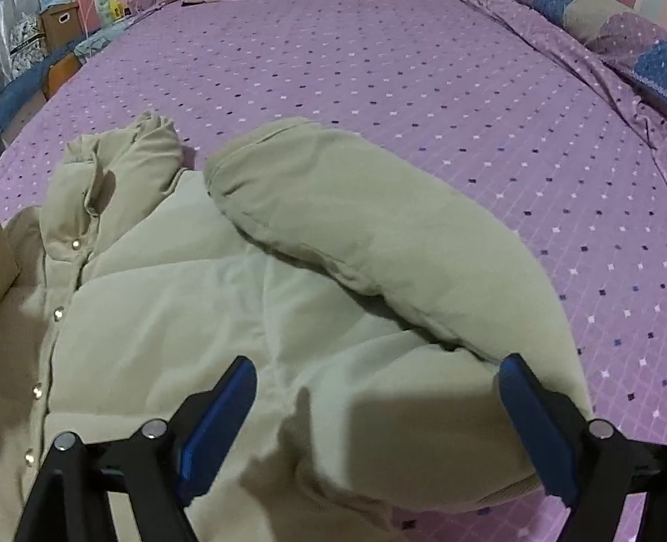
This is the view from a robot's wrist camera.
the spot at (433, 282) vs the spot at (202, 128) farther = the spot at (202, 128)
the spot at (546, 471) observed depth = 0.068m
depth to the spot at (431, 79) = 0.486m
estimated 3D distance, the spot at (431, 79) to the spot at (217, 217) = 0.416m
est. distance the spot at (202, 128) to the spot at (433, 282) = 0.415m
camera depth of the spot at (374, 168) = 0.214m
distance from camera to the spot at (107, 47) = 0.831m
